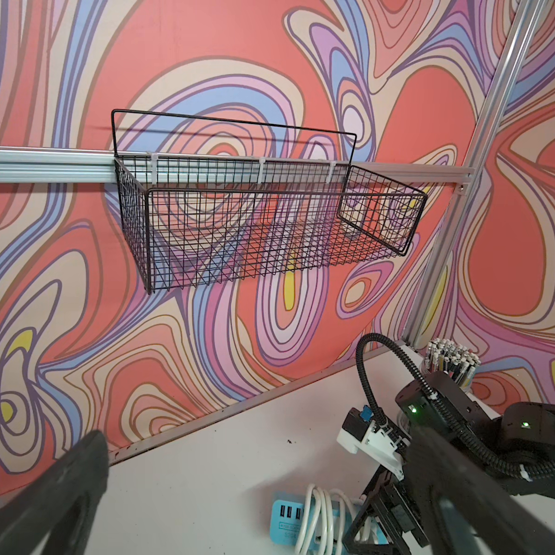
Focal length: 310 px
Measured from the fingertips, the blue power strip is 43.1 cm away.
